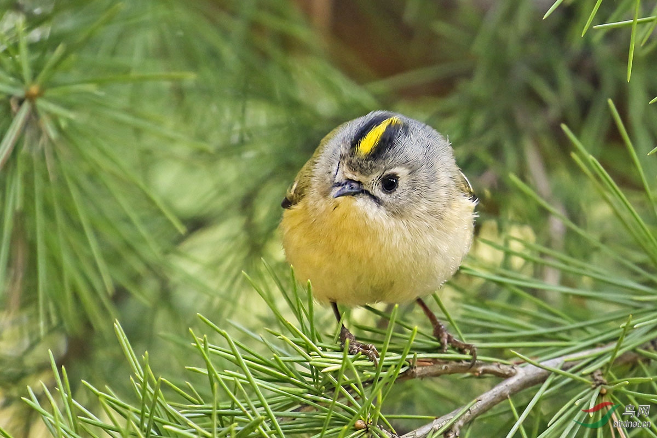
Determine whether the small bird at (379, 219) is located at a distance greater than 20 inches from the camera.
No.
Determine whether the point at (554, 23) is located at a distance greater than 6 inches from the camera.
Yes.
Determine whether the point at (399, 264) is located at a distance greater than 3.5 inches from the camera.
Yes.
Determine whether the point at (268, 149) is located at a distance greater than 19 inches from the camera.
No.
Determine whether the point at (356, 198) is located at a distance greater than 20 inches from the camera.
No.
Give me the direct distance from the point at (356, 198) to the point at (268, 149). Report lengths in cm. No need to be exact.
8
